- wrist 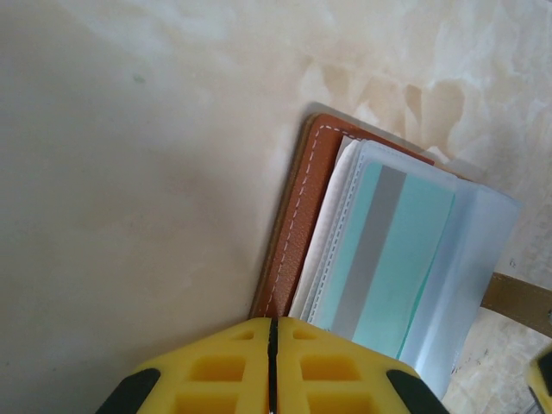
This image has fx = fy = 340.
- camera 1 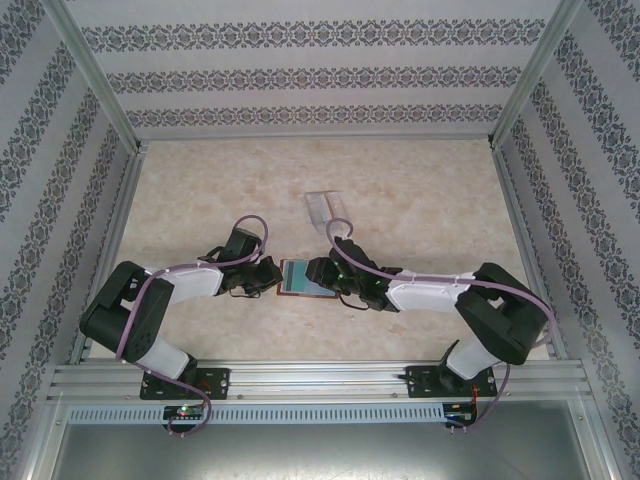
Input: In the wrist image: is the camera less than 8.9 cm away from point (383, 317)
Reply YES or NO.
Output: NO
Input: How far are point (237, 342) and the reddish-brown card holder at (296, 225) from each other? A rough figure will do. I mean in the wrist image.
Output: ~3 cm
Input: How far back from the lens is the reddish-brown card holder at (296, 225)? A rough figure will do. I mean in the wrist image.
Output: ~9 cm
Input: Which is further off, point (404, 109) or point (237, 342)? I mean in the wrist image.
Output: point (404, 109)
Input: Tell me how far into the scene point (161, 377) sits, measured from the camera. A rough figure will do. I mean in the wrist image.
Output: ~6 cm
